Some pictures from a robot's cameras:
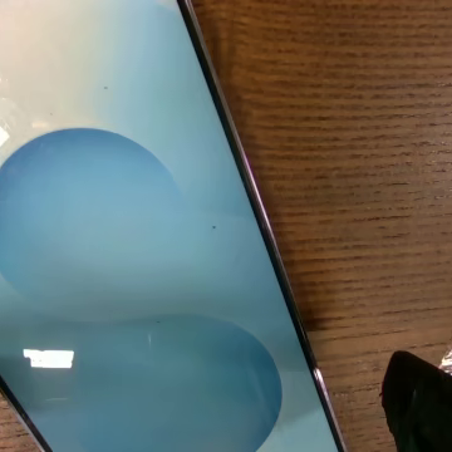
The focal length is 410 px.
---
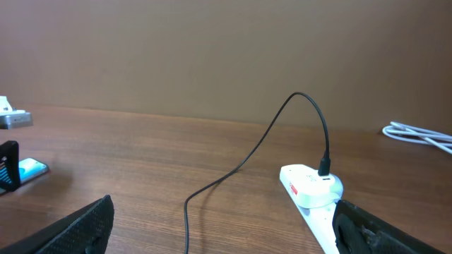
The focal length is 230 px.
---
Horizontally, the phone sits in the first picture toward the left.
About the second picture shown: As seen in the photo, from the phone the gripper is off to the right.
